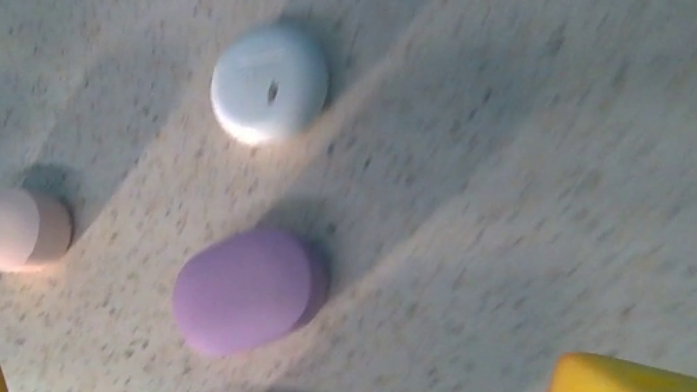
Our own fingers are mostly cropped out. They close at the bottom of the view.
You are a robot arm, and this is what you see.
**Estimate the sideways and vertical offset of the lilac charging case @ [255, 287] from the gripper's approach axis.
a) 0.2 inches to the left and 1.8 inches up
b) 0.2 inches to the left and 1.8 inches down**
b

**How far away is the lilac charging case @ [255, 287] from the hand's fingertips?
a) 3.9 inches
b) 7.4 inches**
a

